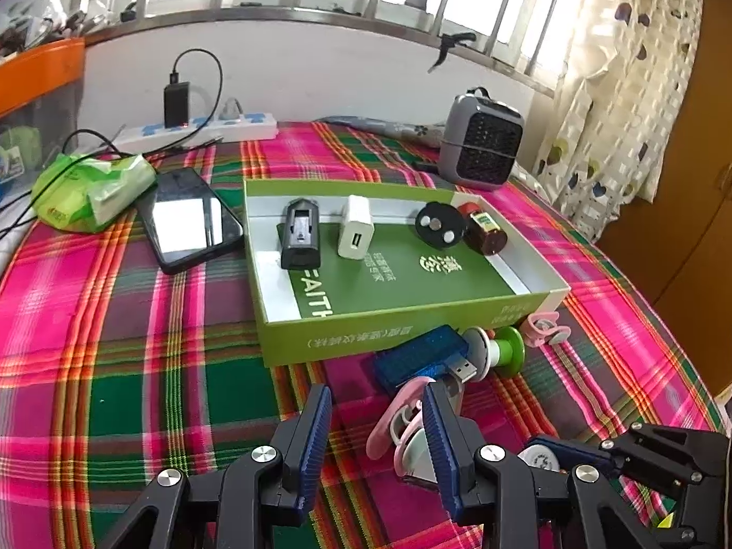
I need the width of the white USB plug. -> It's about 24 millimetres across.
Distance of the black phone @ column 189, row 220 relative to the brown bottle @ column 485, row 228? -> Just about 263 millimetres.
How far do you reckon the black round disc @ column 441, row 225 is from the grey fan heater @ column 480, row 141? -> Approximately 192 millimetres.
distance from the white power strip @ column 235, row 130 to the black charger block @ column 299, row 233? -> My estimate is 303 millimetres.
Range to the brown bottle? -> Approximately 283 millimetres.
